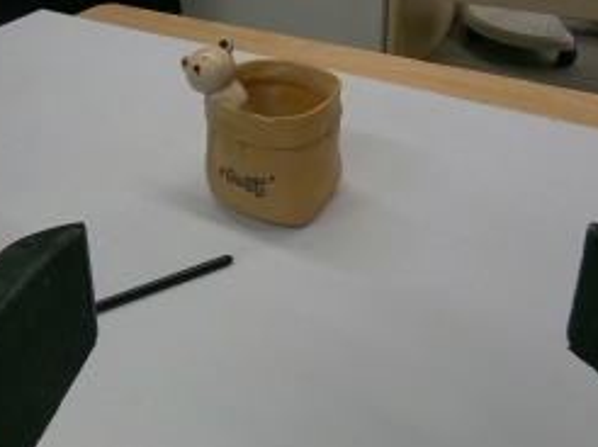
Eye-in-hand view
### Can the hand, opened 0.031m, get around the tan pouch-shaped cup? Yes or no?
No

